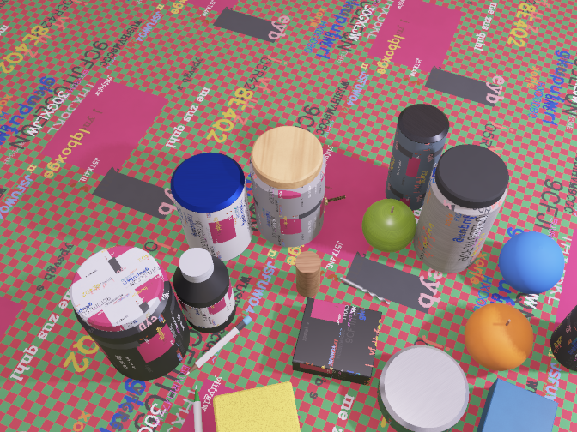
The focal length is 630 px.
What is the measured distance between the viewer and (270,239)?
2.321ft

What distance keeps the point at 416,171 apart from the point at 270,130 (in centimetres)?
16.1

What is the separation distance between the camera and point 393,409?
580 millimetres

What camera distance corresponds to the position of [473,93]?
0.834 meters

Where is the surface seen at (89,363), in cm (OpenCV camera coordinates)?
(-20.0, 14.9, 65.0)

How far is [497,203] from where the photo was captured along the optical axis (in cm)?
58.8

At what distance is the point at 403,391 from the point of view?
0.589 m

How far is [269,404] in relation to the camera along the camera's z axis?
0.583 m

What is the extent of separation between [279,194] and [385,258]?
0.525ft

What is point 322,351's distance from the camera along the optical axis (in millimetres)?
621

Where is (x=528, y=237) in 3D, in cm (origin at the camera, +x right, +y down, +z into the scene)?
(24.9, 2.2, 64.3)

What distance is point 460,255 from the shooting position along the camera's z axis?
0.652 meters

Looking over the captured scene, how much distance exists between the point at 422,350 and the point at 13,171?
52.7 centimetres

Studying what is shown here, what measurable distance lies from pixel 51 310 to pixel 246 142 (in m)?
0.299

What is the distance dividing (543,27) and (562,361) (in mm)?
515

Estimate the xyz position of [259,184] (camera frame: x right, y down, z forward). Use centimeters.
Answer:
(-2.8, -3.1, 62.8)

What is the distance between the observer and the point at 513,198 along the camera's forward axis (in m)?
0.743

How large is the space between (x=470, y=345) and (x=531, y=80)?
1.381 feet
